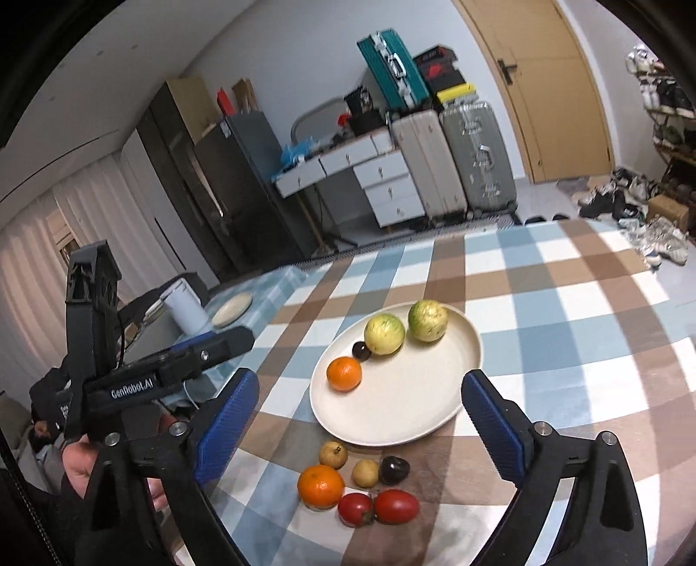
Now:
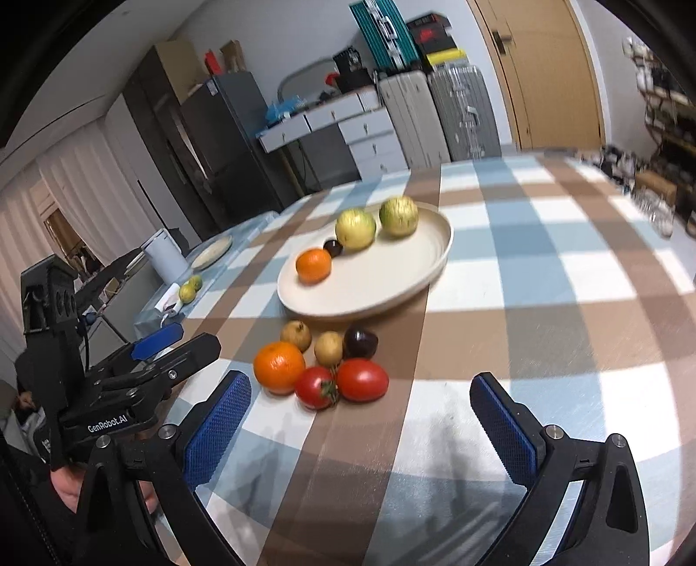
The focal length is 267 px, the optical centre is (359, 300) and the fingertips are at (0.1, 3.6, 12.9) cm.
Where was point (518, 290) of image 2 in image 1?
[541, 411]
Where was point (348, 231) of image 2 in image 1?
[377, 341]
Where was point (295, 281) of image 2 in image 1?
[326, 387]
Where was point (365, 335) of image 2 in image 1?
[398, 464]
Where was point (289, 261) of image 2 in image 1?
[320, 366]
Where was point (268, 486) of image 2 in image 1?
out of view
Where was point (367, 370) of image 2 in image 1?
[401, 499]
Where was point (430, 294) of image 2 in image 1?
[458, 418]
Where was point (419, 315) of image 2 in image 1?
[447, 438]
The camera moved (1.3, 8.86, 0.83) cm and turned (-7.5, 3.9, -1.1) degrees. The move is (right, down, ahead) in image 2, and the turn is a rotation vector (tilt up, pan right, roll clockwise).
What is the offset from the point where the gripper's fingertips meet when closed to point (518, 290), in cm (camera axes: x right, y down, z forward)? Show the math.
Same point in image 1: (541, 411)
Lens distortion: too large to triangulate
Depth: about 20.1 cm
Right of the camera: about 13.7 cm
Down from the camera: about -0.8 cm
Offset = (right, down, depth) - fingertips = (13.7, -0.8, 20.1) - (0.1, 3.6, 12.9) = (13.6, -4.4, 7.2) cm
Is that point where the fingertips would close? no
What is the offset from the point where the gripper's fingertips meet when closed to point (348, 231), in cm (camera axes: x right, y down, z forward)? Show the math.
Same point in image 1: (377, 341)
Lens distortion: small
Without the rotation = (377, 341) rotated by (7.5, -3.9, 1.1) degrees = (358, 306)
Disparity in y = 306 - 231 = 75 px
Pixels from centre = 306 - 300 = 6 px
Depth = (focal length * move down - pixels from centre * move ahead) / disparity = (267 * 8.86 - 6 * 0.83) / 75 = (2365.62 - 4.98) / 75 = 2360.64 / 75 = 31.5 cm
Right of the camera: about -1.4 cm
Down from the camera: about -8.3 cm
Offset = (right, down, depth) - fingertips = (-1.4, -8.3, 31.5) - (0.1, 3.6, 12.9) = (-1.5, -11.9, 18.6) cm
Is that point where the fingertips would close? no
